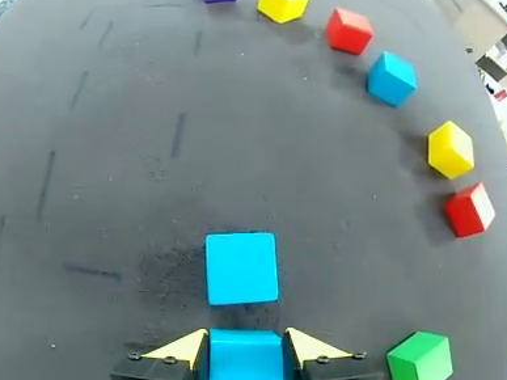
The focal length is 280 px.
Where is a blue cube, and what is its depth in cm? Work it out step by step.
Position in the image: (240, 258)
Endpoints: (206, 270), (276, 266)
Size in pixels = √((276 - 206)² + (270 - 266)²) = 70 px
Physical size ≈ 3.0 cm
Distance from the camera = focal length · physical size / size in pixels = 280 · 3.0 / 70 = 12.0 cm
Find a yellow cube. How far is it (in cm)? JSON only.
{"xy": [450, 143], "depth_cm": 15.8}
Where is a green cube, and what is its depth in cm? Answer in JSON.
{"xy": [421, 359], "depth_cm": 12.0}
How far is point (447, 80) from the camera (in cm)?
22.3
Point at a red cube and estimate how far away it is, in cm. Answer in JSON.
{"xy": [347, 29], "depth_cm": 17.2}
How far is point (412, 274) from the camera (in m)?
0.161
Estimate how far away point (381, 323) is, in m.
0.151
